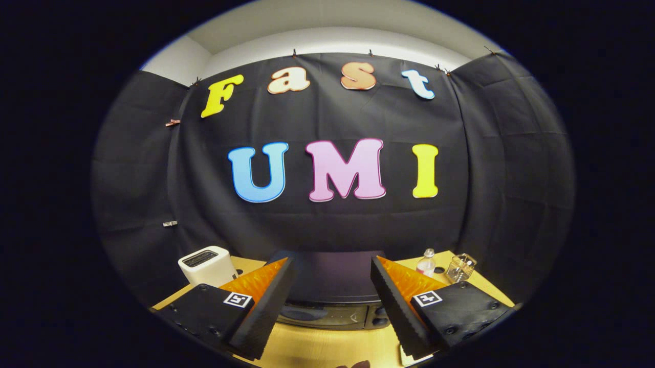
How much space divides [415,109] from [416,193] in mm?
527

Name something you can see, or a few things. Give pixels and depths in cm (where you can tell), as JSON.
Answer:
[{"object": "wooden bench", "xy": [327, 348]}, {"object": "white pop-up toaster", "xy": [206, 265], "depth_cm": 38.7}, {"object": "clear glass holder", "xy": [461, 267]}, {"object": "toaster oven", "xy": [330, 296], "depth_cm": 26.7}, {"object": "small plastic bottle", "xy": [426, 264], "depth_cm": 39.7}]

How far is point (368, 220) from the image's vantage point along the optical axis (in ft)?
2.551

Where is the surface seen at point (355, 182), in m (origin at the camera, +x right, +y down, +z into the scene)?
(0.109, -0.045, 0.767)

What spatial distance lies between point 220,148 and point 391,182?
92.5cm

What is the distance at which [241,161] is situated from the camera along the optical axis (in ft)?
2.477

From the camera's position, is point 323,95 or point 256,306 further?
point 323,95

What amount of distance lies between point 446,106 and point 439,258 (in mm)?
998

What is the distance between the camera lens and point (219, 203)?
0.757 metres

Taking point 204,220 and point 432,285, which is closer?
point 432,285

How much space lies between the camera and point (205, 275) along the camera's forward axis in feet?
1.190

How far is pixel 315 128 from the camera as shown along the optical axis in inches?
29.36

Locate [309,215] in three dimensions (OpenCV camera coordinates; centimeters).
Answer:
(-10.8, 13.4, 77.8)

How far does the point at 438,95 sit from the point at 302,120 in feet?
2.833

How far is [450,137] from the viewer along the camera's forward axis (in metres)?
0.745

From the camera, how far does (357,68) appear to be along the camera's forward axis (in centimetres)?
70.8

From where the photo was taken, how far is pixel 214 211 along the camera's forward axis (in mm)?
757
